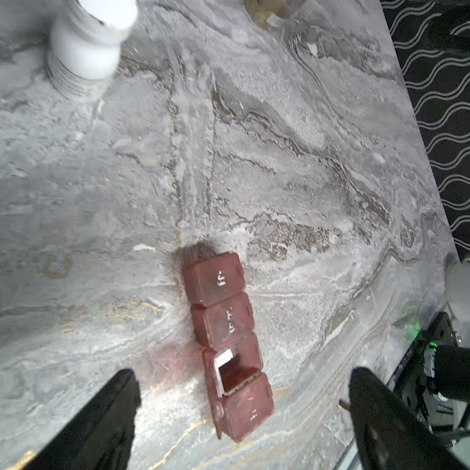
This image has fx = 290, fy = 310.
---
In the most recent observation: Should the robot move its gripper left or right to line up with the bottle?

left

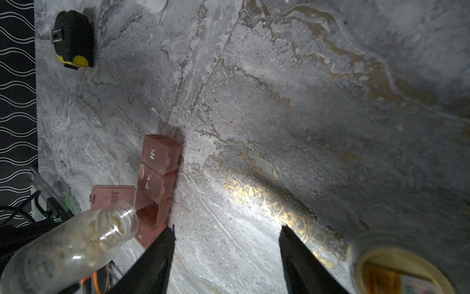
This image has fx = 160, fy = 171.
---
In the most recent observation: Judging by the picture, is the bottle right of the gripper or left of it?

left

